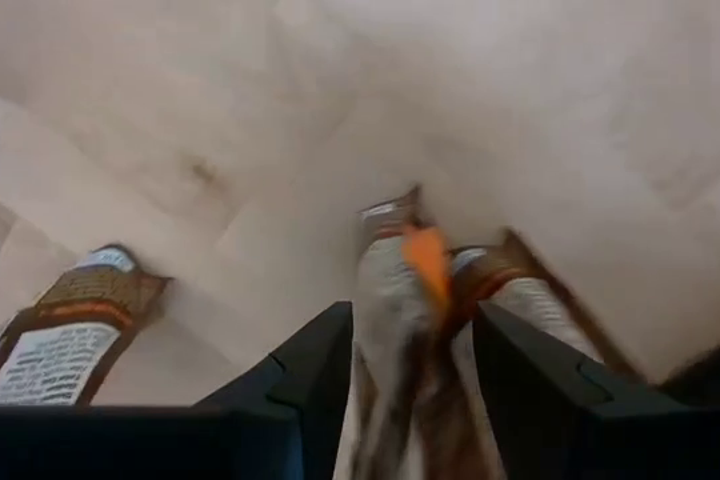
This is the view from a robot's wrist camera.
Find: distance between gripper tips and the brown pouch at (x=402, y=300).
1.2 cm.
